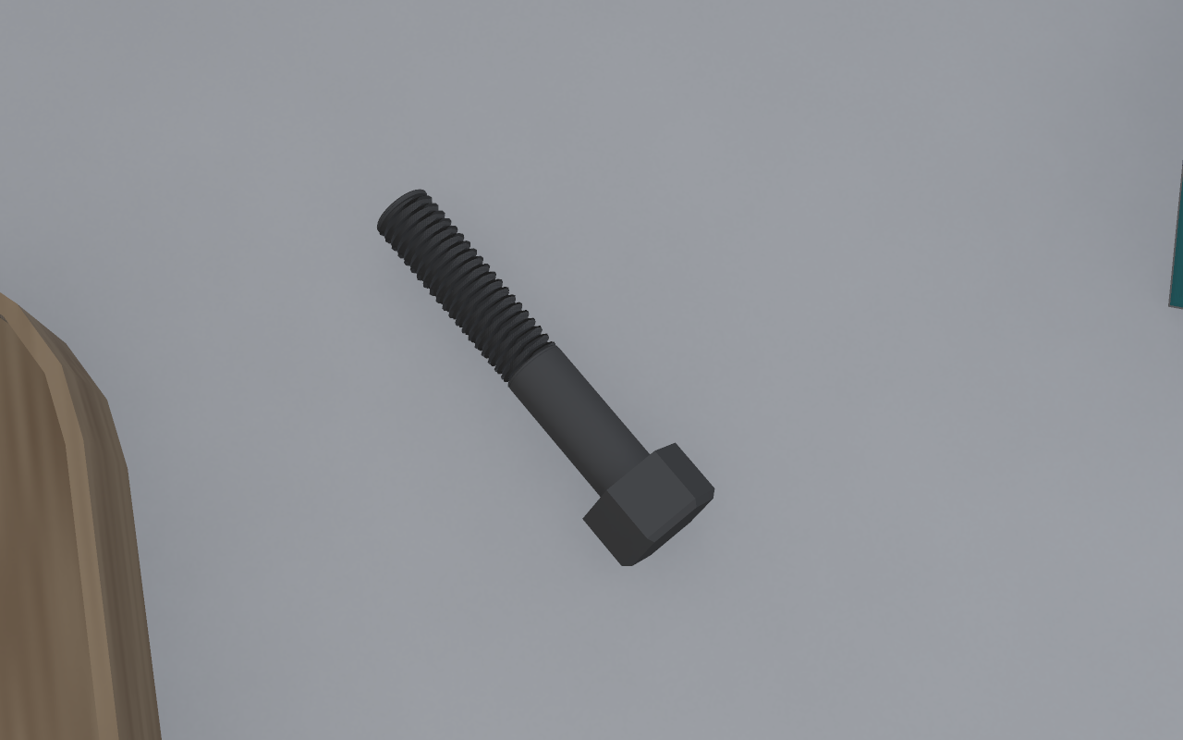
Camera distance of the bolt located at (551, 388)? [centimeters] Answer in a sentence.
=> In camera coordinates, the bolt located at (551, 388) has a depth of 22.0 centimetres.
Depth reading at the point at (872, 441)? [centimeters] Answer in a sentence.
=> Looking through the camera, the point at (872, 441) is about 23.1 centimetres away.
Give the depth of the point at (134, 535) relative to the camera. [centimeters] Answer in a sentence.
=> Seen from the camera, the point at (134, 535) lies at a depth of 22.6 centimetres.
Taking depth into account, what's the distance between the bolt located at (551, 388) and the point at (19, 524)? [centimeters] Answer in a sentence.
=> In the real scene, the bolt located at (551, 388) and the point at (19, 524) are separated by 8.3 centimetres, point to point.
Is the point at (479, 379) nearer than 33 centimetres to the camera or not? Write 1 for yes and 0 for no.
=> 1
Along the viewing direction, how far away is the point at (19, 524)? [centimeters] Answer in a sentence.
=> The distance between the camera and the point at (19, 524) comes out to 22.5 centimetres.
